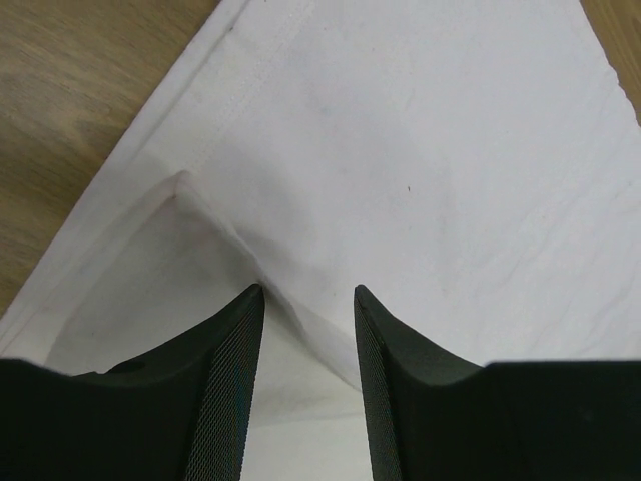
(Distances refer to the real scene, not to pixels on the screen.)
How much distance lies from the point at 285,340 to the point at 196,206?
0.239 ft

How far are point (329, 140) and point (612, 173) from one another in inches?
8.91

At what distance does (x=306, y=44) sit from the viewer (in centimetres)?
15.9

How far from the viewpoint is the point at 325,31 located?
16.1 centimetres

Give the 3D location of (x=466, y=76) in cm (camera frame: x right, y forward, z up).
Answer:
(7.3, 19.8, 8.6)

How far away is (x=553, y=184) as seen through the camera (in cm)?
24.6

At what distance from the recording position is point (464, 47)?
19.4cm

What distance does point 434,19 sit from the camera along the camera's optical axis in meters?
0.183

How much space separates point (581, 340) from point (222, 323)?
0.988ft

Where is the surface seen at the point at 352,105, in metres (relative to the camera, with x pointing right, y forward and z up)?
(0.013, 0.173, 0.062)

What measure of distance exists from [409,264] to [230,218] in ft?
0.317

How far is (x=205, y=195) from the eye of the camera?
153 millimetres

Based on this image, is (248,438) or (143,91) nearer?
(143,91)

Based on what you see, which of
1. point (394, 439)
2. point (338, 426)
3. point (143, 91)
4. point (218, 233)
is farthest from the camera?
point (338, 426)

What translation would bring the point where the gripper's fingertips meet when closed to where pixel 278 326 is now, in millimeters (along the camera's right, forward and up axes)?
(-14, 29, -18)

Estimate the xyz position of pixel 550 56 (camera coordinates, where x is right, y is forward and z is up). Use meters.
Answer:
(0.131, 0.223, 0.108)

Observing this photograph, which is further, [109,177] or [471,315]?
[471,315]

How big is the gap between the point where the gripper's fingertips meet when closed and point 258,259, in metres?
0.031

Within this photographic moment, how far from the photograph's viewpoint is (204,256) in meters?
0.157

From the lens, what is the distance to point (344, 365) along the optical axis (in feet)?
0.652

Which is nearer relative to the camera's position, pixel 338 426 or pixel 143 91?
pixel 143 91

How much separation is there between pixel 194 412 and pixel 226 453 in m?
0.028

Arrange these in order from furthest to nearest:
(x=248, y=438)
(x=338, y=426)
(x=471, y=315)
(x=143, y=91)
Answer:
(x=471, y=315) > (x=338, y=426) > (x=248, y=438) > (x=143, y=91)

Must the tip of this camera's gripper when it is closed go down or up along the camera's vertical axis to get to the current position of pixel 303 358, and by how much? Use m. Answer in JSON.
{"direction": "down", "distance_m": 0.035}

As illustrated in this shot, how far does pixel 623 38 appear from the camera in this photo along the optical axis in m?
0.250

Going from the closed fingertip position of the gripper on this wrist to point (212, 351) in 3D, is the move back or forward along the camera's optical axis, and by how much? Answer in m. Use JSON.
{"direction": "back", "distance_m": 0.064}

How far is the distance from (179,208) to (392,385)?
0.112 m
